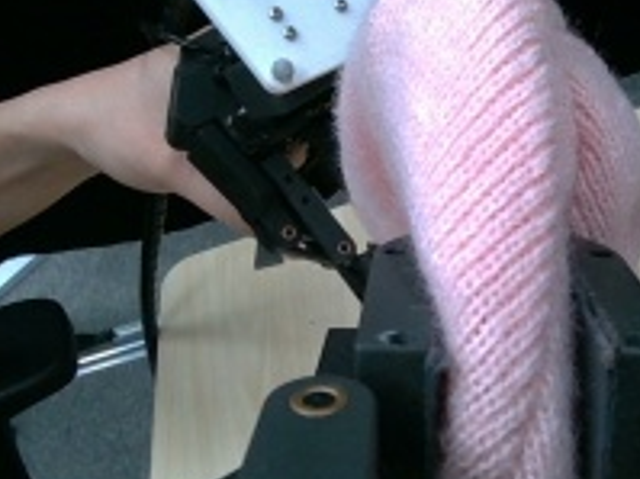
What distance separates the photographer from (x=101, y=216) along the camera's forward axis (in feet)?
4.491

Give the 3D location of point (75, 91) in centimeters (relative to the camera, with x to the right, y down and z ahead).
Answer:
(-10.3, -6.4, 31.7)

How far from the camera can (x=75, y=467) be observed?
132.1 centimetres

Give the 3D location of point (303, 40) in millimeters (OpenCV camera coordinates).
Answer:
(-4, -61, 216)

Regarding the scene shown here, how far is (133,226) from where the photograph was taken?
4.576 feet

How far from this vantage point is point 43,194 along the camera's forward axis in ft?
1.191

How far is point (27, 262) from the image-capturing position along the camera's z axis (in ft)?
5.738

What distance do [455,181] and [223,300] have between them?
1.407 feet

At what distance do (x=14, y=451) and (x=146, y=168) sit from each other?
1.116 ft

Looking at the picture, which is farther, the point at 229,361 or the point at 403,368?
the point at 229,361

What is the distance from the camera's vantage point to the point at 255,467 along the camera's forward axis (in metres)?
0.062

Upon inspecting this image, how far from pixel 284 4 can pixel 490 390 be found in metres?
0.165

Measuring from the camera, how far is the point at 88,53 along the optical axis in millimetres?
1099

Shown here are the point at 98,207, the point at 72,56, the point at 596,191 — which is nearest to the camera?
the point at 596,191

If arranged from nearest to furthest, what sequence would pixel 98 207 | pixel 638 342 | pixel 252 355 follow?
pixel 638 342 → pixel 252 355 → pixel 98 207

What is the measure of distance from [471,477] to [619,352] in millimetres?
22

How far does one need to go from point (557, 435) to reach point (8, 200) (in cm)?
34.0

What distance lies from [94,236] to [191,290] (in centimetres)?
94.4

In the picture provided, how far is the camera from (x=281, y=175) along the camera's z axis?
10.53 inches

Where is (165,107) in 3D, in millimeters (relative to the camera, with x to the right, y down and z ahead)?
(-61, -53, 292)

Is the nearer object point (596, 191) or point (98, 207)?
point (596, 191)

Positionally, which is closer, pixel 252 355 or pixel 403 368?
pixel 403 368

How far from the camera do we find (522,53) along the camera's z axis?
78 mm
